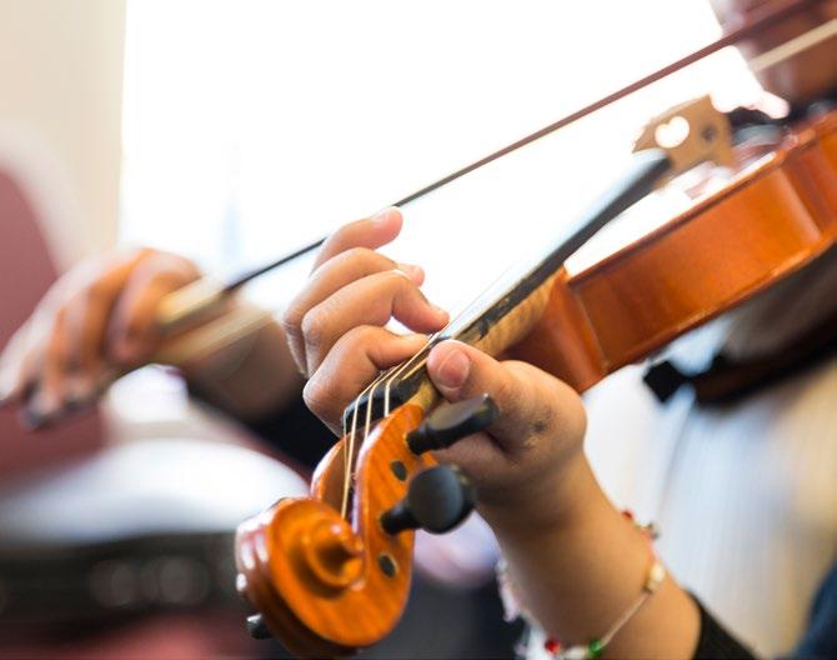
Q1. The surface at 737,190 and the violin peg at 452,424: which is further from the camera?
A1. the surface at 737,190

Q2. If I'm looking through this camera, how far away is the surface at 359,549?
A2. 0.543m

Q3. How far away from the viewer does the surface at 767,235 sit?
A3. 0.853m

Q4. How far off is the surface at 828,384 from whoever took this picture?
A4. 0.855m

